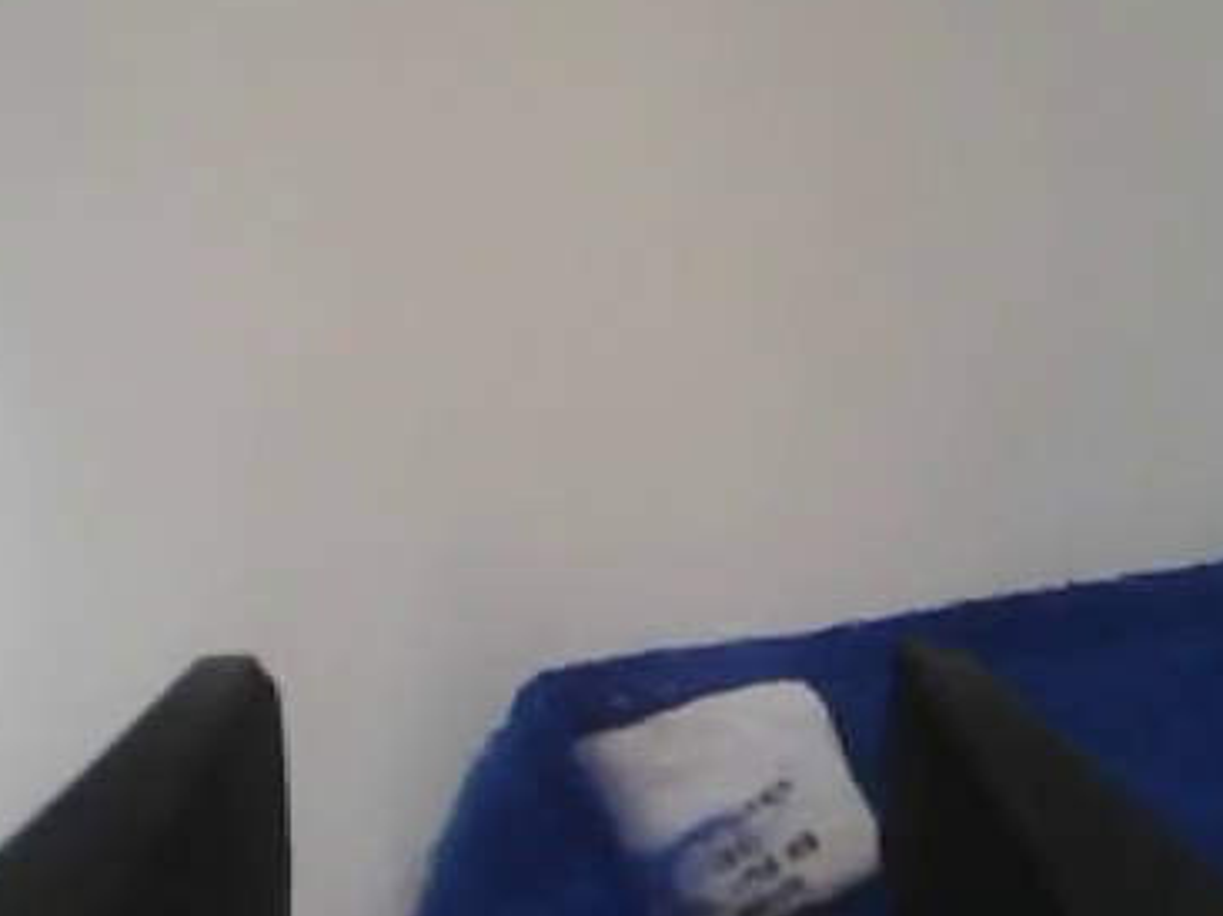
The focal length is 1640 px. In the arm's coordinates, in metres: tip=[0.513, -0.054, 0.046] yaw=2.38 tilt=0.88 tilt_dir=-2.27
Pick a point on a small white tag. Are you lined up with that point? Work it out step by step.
Small white tag: pixel (733, 790)
Spot straight below the gripper: (604, 885)
Error right in the picture ≈ 0.013 m
Error up in the picture ≈ 0.008 m
Picture right, in the arm's axes = (cos(yaw), sin(yaw)) = (cos(2.38), sin(2.38)) = (-0.724, 0.690)
Picture up, in the arm's axes = (-sin(yaw), cos(yaw)) = (-0.690, -0.724)
Move = error right * picture right + error up * picture up = 0.013 * (-0.724, 0.690) + 0.008 * (-0.690, -0.724) = (-0.015, 0.003) m
Goal = tip + move = (0.513, -0.054) + (-0.015, 0.003) = (0.498, -0.051) m
Distance to move = sqrt((-0.015)^2 + 0.003^2) = 0.015 m
Lined up (within 0.02 m)? 0.015 < 0.02, so yes
